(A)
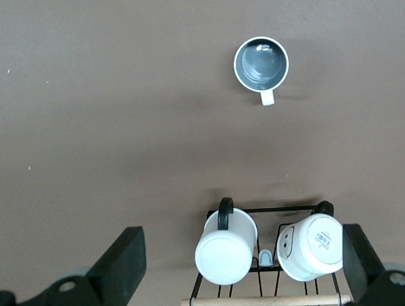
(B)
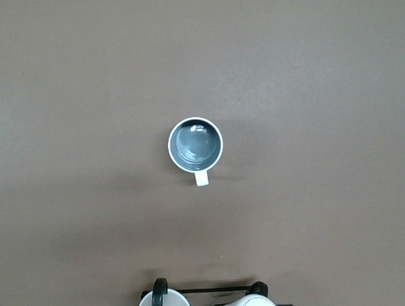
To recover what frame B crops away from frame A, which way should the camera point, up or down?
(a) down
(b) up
(a) down
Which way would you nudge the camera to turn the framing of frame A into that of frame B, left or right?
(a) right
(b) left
(a) right
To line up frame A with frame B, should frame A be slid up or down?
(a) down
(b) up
(a) down
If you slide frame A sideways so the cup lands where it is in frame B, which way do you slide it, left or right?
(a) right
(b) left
(b) left
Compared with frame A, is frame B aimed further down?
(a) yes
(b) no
(b) no
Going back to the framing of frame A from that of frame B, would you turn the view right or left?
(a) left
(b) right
(a) left
